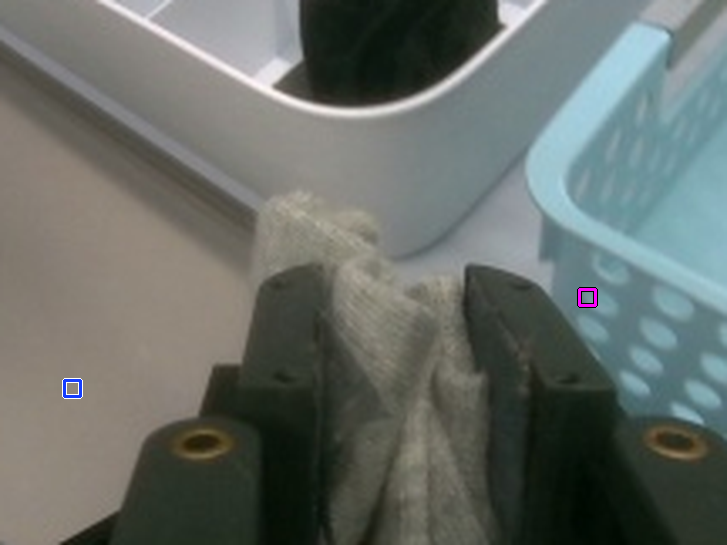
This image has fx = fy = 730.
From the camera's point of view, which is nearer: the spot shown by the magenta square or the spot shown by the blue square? the spot shown by the magenta square
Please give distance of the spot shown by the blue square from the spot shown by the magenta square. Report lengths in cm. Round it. about 17 cm
